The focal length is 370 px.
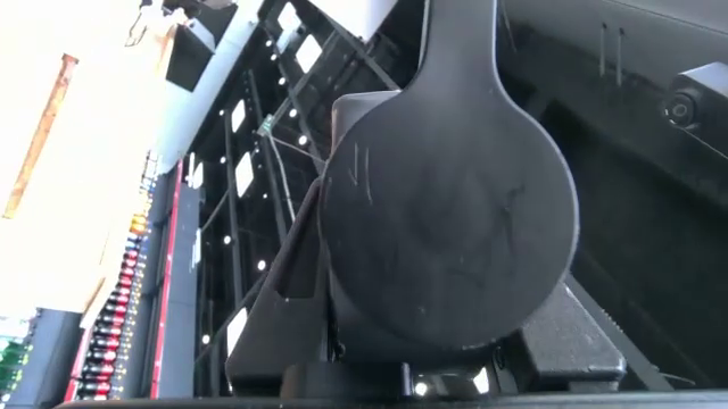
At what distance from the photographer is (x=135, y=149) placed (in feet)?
3.149

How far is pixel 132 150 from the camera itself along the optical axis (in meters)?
0.955

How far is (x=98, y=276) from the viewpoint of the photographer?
0.701m

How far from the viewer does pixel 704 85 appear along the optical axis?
181 mm
